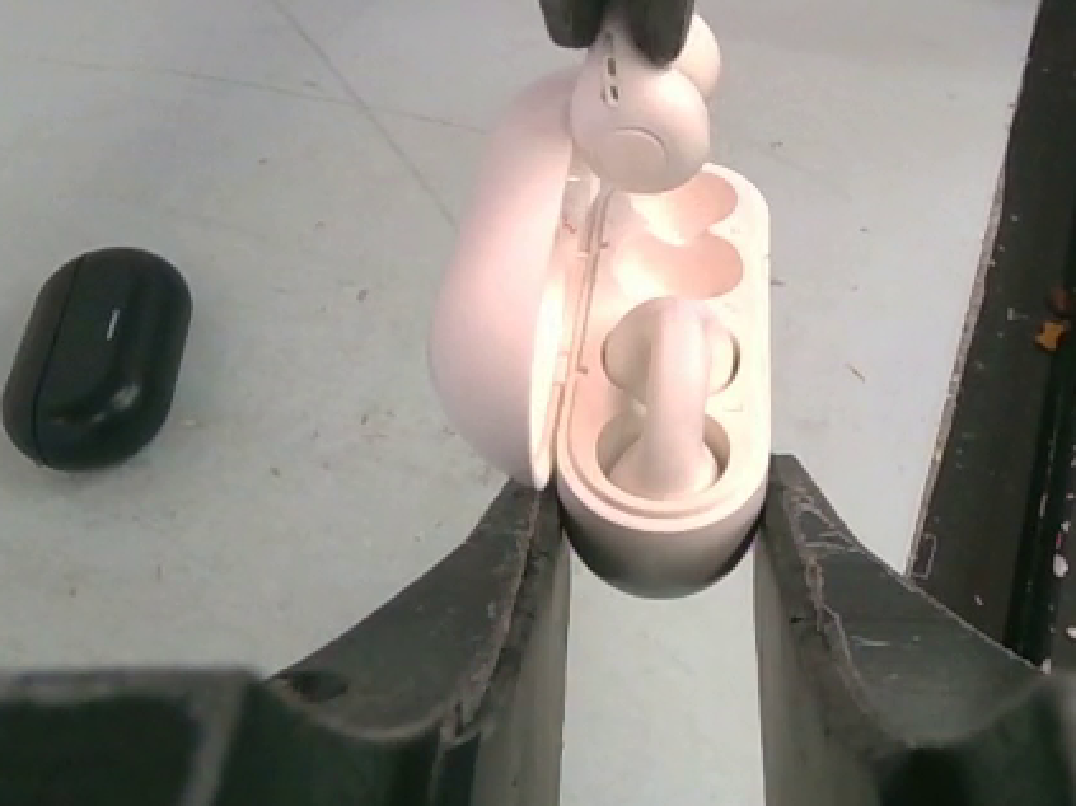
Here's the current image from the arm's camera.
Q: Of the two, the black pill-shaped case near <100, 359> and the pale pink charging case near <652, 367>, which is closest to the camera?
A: The pale pink charging case.
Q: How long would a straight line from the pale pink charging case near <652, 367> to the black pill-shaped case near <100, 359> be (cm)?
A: 20.5 centimeters.
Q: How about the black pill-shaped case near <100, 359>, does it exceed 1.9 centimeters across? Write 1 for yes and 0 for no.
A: 1
